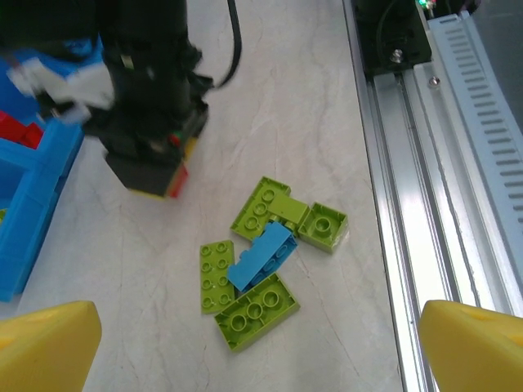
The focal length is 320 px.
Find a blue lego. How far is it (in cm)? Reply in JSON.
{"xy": [273, 247], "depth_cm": 26.5}
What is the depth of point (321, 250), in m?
0.284
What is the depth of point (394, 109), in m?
0.333
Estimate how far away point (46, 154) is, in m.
0.377
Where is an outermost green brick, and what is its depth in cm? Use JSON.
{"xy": [322, 229], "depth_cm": 27.9}
